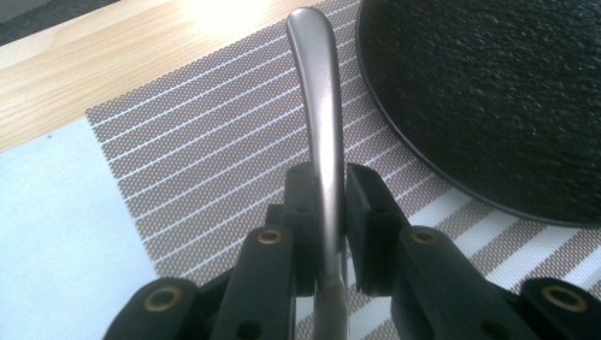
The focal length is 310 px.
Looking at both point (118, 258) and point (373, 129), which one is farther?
point (373, 129)

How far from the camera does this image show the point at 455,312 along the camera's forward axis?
50 mm

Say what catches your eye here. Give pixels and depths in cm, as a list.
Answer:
- metal utensil handle (322, 106): 9.7 cm

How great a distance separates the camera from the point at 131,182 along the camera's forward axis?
0.167 m

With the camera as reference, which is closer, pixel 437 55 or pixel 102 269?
pixel 102 269

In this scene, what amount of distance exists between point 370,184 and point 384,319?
0.095m

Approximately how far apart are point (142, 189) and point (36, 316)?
7.4 centimetres

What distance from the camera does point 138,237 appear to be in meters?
0.157

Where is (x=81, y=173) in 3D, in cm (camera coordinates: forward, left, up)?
(16.7, 12.0, -0.2)

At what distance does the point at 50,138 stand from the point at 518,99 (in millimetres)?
273

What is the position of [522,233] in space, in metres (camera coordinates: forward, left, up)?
(0.166, -0.121, -0.034)

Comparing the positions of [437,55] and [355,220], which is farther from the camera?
[437,55]

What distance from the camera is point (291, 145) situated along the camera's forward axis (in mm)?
177

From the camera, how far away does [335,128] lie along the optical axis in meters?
0.096

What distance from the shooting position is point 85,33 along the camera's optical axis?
0.734 feet

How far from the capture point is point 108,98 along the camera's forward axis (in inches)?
8.12

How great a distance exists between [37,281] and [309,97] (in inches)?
6.32

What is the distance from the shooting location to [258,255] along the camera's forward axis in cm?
6.5
